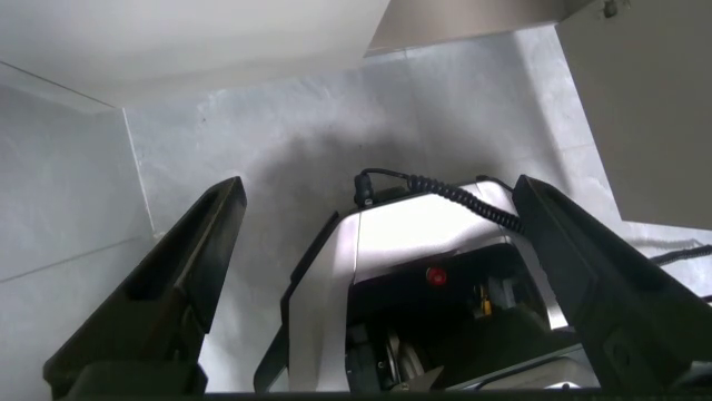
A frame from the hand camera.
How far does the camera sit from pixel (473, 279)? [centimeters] 55.5 cm.
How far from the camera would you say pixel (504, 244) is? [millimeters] 540 mm.
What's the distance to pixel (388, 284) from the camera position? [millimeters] 520 mm.
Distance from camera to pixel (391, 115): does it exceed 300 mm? Yes.
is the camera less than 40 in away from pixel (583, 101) Yes.
